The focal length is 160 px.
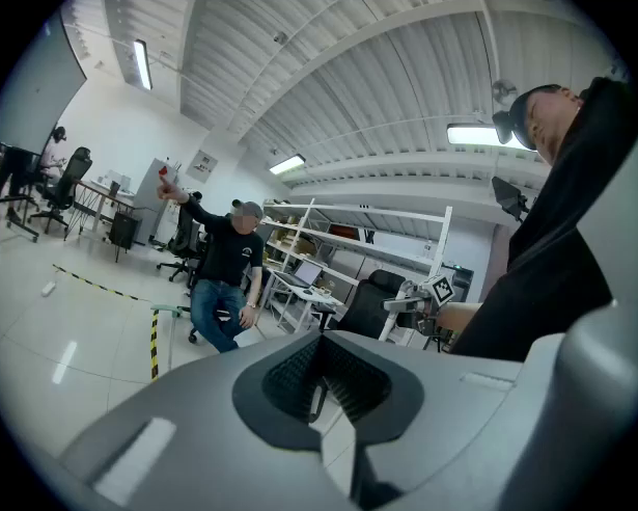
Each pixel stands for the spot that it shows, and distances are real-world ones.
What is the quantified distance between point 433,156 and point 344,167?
145.9 cm

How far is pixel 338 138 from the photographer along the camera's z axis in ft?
7.10

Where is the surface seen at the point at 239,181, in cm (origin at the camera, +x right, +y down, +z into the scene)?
(-188.2, -175.7, 327.1)

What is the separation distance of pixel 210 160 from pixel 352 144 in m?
2.94

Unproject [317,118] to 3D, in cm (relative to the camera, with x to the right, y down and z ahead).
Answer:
(-1.5, -202.7, 189.6)

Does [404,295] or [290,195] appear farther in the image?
[290,195]

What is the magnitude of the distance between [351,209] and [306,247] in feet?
3.62

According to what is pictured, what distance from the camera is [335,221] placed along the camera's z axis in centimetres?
290.3

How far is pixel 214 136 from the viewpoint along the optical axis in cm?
258.5

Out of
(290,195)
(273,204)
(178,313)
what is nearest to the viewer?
(178,313)

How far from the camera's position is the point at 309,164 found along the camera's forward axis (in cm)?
323.8

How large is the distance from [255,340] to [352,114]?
300.8 cm

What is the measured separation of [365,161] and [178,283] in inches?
131.77

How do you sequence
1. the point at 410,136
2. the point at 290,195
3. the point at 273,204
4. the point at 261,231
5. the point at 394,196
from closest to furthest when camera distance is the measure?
the point at 410,136 → the point at 394,196 → the point at 261,231 → the point at 273,204 → the point at 290,195

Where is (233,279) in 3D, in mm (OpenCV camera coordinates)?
(-701, 201, 1193)

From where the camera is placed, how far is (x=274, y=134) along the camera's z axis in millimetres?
2532

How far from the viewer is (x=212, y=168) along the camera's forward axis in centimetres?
276.4

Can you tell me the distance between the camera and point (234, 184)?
322.2cm

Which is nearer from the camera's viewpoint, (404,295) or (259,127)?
(404,295)

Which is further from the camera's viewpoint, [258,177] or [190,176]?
[258,177]

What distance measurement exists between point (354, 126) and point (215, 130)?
3052 millimetres

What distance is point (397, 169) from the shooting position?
2.25m

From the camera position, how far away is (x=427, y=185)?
1.99 metres
